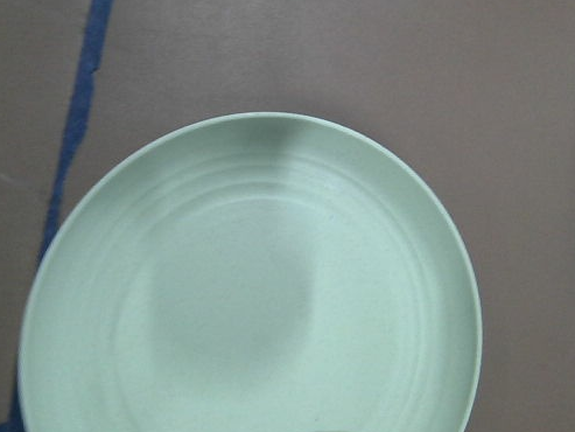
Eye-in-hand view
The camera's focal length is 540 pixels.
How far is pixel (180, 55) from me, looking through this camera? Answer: 28.0 cm
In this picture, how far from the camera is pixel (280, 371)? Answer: 28.2 cm
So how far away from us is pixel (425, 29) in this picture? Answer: 32.1 cm
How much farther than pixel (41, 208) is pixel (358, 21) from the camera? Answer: 5.1 cm
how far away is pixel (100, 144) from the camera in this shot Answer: 26.7 cm
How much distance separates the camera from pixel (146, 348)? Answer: 26.2 cm
